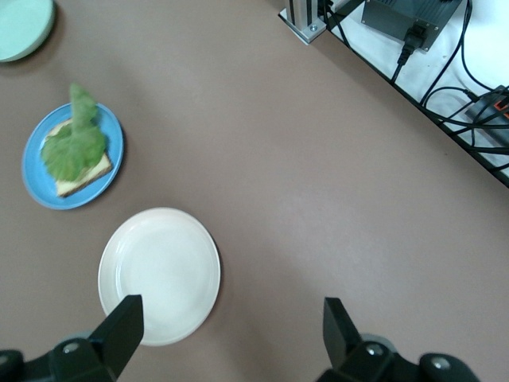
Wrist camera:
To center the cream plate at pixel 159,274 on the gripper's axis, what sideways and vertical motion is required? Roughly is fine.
left by 14 centimetres, down by 11 centimetres

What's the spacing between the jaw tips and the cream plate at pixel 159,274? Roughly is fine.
35 centimetres

